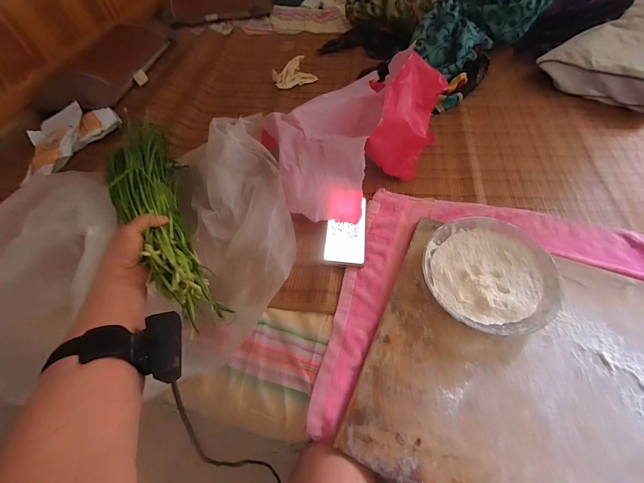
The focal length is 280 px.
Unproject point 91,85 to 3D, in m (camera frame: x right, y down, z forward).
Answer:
(-0.565, -0.381, 0.694)

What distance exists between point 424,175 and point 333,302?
32.7 cm

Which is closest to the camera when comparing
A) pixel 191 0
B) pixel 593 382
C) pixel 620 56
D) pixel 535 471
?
pixel 535 471

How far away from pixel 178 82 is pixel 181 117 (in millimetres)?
187

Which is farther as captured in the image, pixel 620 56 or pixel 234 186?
pixel 620 56

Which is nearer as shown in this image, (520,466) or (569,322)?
(520,466)

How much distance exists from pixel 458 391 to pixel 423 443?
7.8 cm

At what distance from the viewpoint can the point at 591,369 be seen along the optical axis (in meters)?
0.363

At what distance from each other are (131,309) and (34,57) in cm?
87.4

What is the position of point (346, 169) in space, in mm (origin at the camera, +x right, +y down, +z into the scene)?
(47, -137, 542)

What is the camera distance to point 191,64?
88.8 centimetres

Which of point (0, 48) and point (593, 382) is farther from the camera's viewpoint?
point (0, 48)

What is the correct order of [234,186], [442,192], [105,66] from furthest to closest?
[105,66] → [442,192] → [234,186]

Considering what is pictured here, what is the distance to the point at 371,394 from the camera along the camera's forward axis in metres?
0.373

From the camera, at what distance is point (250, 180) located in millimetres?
507

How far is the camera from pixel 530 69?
28.75 inches

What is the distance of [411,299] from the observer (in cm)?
43.2

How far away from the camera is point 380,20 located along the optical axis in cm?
82.3

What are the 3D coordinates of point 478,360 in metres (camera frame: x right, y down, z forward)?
(0.210, 0.161, 0.382)

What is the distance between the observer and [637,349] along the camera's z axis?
1.206 ft

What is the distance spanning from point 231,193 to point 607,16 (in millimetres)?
1068

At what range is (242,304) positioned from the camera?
0.436 m

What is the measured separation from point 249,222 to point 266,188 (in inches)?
2.90
